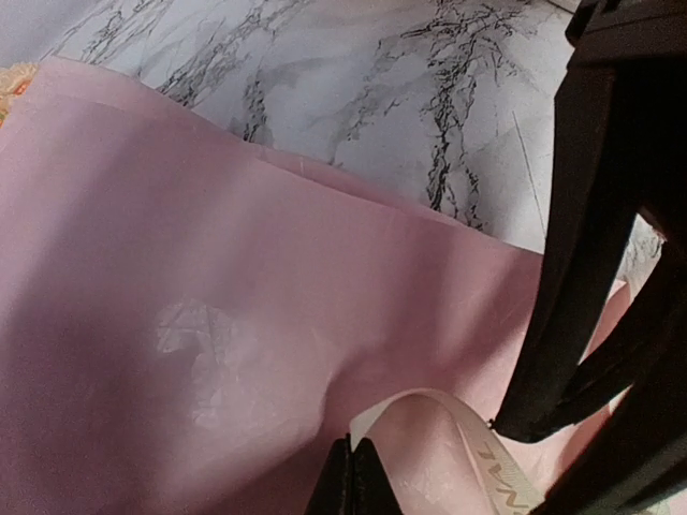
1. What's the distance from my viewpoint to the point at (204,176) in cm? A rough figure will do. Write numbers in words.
Fifteen centimetres.
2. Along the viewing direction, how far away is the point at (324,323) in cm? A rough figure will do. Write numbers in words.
Twelve centimetres.
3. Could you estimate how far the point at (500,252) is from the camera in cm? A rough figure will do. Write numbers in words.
Thirteen centimetres.
